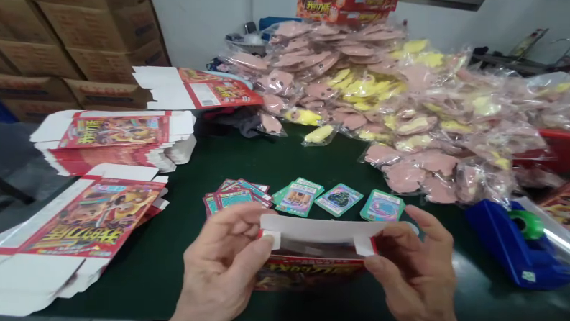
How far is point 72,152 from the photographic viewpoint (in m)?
0.405

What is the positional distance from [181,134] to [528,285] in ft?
2.022

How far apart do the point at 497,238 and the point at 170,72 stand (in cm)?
91.6

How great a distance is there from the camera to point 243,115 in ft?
2.090

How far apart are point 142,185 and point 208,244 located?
0.880 feet

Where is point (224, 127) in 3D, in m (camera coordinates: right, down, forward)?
(-0.155, -0.114, 0.593)

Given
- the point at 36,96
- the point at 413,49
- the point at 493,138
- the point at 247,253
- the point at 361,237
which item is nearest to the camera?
the point at 247,253

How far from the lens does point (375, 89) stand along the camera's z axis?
0.611 meters

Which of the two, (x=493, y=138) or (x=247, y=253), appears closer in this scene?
(x=247, y=253)

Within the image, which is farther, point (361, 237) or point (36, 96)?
point (36, 96)

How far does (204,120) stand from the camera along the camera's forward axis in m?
0.594

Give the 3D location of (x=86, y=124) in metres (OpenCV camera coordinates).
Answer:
(-0.346, -0.084, 0.415)

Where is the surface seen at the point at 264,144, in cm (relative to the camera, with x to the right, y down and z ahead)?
(-4.8, -5.1, 56.2)

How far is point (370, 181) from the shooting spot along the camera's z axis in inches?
19.12

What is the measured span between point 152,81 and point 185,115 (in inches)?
9.70

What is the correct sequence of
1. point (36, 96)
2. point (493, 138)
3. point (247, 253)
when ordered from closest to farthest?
1. point (247, 253)
2. point (493, 138)
3. point (36, 96)

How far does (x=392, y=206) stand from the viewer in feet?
1.323

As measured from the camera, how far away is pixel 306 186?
17.33 inches

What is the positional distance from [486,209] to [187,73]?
2.803ft

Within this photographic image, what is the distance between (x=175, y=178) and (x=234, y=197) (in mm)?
134

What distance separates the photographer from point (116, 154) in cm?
41.0

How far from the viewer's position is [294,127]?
66.7cm

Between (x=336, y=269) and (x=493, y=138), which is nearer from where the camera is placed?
(x=336, y=269)
